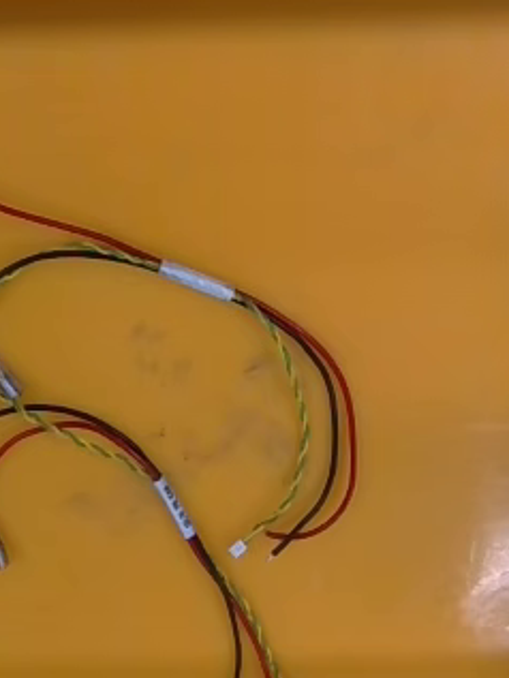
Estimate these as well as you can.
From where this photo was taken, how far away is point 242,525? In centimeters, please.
Approx. 28.5 cm.
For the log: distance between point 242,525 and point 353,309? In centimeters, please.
Approx. 8.2 cm.
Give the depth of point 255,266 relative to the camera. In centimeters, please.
Approx. 25.5 cm.
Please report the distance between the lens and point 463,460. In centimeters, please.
Approx. 28.6 cm.
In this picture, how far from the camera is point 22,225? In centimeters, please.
Approx. 24.2 cm.
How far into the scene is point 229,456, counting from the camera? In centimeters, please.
Approx. 27.5 cm.
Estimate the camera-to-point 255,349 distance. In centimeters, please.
Approx. 26.4 cm.
